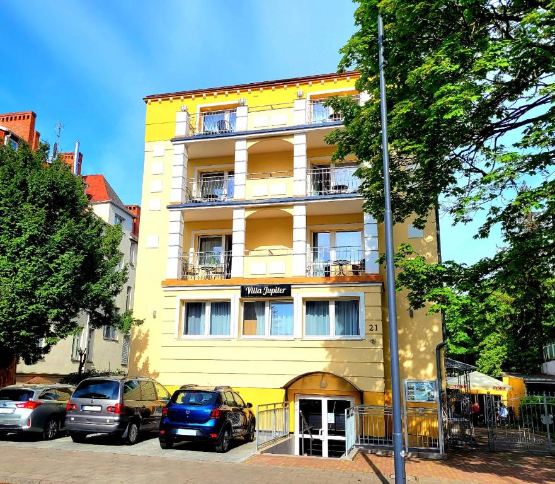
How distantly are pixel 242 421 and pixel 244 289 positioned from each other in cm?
592

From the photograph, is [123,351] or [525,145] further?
[123,351]

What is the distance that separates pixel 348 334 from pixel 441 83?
10311 millimetres

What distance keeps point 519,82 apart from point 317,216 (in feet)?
36.4

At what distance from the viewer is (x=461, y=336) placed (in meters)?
48.4

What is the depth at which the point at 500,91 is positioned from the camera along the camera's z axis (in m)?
11.6

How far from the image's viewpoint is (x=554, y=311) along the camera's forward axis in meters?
13.2

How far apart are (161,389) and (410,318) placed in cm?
952

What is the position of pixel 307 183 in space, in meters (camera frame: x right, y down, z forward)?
(1.27, -2.45, 20.97)

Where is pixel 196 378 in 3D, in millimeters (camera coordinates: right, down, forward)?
(-3135, 5261, 19266)

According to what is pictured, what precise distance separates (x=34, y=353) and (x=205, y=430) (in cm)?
841

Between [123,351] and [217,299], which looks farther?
[123,351]

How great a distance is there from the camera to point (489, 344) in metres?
43.6

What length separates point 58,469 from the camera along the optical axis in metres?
10.2

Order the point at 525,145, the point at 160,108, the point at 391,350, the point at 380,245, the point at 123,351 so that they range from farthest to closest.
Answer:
the point at 123,351 → the point at 160,108 → the point at 380,245 → the point at 525,145 → the point at 391,350

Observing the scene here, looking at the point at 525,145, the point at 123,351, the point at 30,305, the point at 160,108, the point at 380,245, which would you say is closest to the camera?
the point at 525,145

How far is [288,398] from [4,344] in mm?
9804

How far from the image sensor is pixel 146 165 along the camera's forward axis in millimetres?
23578

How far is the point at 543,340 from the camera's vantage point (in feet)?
67.8

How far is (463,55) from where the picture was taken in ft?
34.7

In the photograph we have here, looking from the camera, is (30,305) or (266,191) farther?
(266,191)

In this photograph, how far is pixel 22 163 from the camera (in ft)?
57.0

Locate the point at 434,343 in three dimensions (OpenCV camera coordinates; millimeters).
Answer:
(5849, 3755, 18547)
